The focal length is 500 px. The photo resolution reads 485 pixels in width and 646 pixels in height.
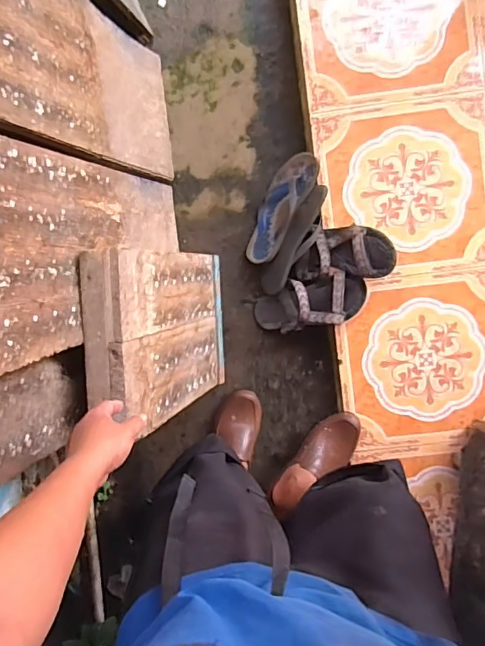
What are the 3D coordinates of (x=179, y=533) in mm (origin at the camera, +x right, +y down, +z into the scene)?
(-82, 263, 637)

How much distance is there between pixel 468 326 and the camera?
123.4cm

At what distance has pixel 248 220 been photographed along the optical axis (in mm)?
1258

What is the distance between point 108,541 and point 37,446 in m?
0.617

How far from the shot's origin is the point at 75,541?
1.520ft

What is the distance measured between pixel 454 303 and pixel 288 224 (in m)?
0.432

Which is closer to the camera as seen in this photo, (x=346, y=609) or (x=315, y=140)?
(x=346, y=609)

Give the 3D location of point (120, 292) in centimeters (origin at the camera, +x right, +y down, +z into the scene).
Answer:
(-19.1, -4.9, 76.0)

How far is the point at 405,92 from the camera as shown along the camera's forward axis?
3.909ft

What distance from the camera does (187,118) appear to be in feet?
3.975

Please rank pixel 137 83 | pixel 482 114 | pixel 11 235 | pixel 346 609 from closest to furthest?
pixel 346 609 < pixel 11 235 < pixel 137 83 < pixel 482 114

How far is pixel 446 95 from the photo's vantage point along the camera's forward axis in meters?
1.195

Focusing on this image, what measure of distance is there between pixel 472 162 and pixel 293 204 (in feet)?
1.376

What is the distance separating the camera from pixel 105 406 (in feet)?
2.164

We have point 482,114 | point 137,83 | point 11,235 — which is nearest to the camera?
point 11,235

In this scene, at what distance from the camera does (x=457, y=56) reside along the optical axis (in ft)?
3.895

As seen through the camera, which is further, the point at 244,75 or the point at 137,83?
the point at 244,75

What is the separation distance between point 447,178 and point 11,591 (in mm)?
1187

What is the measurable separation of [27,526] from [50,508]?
31mm

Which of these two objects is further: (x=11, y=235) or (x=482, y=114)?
(x=482, y=114)

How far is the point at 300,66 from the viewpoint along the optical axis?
46.18 inches

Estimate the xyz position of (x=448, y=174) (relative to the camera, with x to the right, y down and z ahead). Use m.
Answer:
(0.469, -0.346, 1.210)

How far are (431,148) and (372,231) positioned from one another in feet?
0.891
